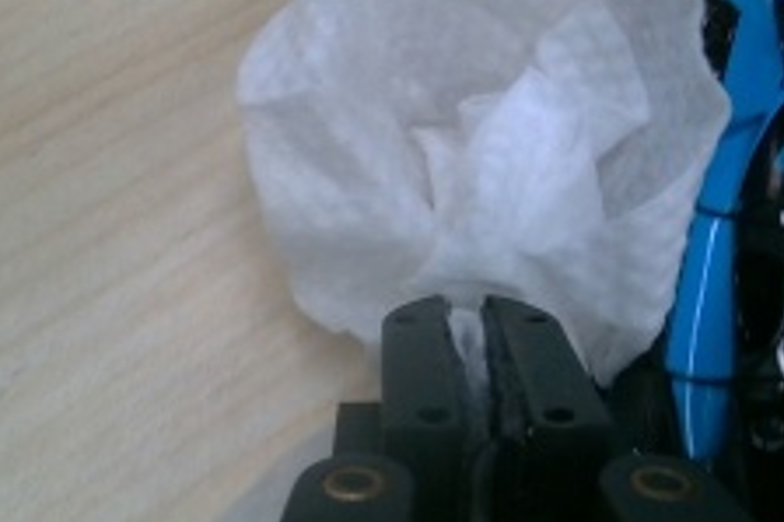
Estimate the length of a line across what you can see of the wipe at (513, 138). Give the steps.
Actual size ≈ 6.0 cm
Endpoints: (246, 138), (715, 138)
Size in the image = 715 − 246 = 469 px
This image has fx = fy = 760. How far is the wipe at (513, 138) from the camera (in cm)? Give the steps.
Depth = focal length × actual size / size in the image = 760 × 6.0 / 469 = 9.7 cm
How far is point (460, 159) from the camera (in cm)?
9.6
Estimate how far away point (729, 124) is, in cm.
10.6
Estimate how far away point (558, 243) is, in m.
0.09
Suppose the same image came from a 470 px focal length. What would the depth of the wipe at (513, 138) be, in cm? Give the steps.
Depth = focal length × actual size / size in the image = 470 × 6.0 / 469 = 6.0 cm
